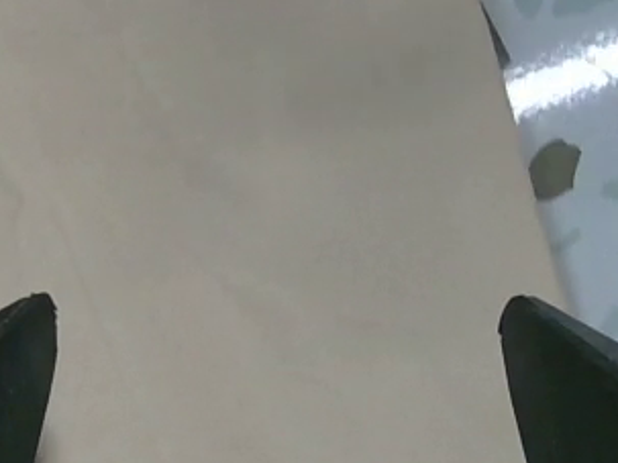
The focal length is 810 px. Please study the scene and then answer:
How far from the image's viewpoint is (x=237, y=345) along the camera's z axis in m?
0.268

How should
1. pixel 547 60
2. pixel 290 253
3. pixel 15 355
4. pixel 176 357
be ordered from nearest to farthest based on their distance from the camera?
pixel 15 355 → pixel 547 60 → pixel 290 253 → pixel 176 357

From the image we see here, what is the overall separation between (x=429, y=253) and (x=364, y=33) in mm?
71

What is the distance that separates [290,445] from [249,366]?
3.6 centimetres

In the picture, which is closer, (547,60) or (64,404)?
(547,60)

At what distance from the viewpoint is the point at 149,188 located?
0.800 ft

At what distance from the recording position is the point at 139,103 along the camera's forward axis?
23.2 cm

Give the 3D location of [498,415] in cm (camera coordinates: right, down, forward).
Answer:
(6.4, 6.2, 27.3)

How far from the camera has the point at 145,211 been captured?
0.247m

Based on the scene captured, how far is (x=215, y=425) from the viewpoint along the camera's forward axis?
284 mm

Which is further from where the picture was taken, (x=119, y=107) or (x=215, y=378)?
(x=215, y=378)

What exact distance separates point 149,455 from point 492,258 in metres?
0.144

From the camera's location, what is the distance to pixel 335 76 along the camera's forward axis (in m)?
0.224

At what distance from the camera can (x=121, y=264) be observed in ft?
0.842

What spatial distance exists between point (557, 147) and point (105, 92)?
0.131 meters

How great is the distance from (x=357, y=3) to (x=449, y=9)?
0.024 meters

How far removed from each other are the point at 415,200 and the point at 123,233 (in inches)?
3.59

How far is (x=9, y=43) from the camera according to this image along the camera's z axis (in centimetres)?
22.6

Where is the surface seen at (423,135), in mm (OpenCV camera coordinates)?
(32, -27, 230)

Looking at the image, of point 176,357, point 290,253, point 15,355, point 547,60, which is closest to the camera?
point 15,355

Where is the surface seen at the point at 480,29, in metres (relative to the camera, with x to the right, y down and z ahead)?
(0.046, -0.054, 0.215)

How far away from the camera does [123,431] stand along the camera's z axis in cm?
28.9
